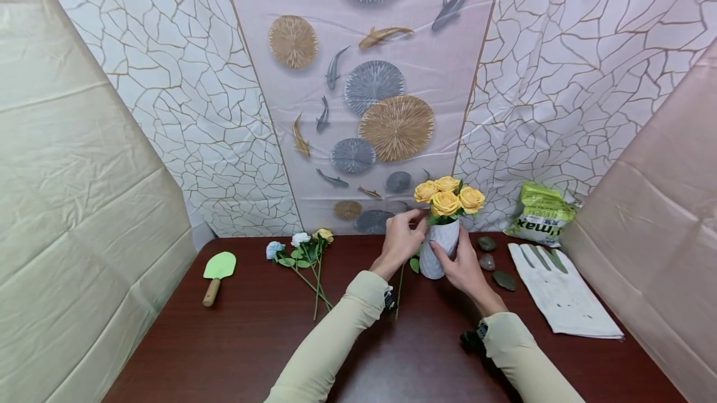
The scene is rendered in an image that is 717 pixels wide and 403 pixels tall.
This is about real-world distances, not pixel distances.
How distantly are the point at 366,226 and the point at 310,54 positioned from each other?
494 millimetres

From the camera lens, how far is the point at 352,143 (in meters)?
0.569

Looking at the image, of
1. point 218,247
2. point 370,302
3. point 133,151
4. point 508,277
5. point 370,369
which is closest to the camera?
point 370,302

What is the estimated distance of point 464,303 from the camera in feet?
1.977

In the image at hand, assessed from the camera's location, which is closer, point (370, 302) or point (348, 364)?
point (370, 302)

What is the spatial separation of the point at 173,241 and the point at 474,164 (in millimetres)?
772

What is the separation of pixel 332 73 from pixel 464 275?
483mm

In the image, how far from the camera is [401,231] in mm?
525

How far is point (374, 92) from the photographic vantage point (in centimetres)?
48.9

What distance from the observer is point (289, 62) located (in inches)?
18.23

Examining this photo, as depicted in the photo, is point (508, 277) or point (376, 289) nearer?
point (376, 289)

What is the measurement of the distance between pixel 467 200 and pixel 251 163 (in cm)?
47.9

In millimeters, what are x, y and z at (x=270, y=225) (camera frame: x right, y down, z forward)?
(-239, 81, 787)

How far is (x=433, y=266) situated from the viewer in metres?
0.621

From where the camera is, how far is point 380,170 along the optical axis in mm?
614

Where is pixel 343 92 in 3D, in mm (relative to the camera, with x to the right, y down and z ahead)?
(-16, -218, 492)

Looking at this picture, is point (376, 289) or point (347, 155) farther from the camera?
point (347, 155)

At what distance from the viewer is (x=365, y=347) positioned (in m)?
0.543

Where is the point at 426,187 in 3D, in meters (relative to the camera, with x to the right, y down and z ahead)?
(0.145, -0.030, 0.535)

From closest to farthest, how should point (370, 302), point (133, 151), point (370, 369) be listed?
point (370, 302) → point (370, 369) → point (133, 151)

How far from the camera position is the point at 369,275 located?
1.538 ft

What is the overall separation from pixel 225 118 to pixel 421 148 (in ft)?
1.359

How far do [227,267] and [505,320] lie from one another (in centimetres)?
64.0
